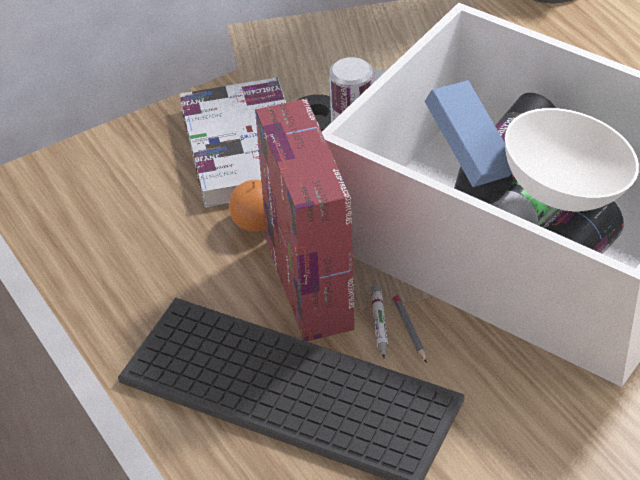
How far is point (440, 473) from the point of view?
59.69 inches

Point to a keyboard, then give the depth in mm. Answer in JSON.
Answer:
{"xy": [294, 391], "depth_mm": 1578}

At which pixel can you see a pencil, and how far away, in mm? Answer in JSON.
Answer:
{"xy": [409, 327], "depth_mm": 1648}

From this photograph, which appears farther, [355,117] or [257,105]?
[257,105]

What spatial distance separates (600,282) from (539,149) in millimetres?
238

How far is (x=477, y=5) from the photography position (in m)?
2.088

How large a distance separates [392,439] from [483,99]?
53.2 cm

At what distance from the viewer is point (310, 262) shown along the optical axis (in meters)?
1.561

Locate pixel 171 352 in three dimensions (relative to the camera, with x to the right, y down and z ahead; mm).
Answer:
(-165, 125, 1624)

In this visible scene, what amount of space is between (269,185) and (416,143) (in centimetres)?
28.1

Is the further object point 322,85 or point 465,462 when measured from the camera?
point 322,85

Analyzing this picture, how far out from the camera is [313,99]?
6.305 feet

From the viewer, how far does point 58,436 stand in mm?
1231

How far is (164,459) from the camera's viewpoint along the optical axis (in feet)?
5.056

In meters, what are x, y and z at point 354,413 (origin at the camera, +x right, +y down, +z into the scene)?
(0.037, 0.185, 1.554)

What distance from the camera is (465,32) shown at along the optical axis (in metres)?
1.816

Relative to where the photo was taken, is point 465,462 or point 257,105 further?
point 257,105

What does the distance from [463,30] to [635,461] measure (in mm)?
594

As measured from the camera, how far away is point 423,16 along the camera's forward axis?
6.801ft
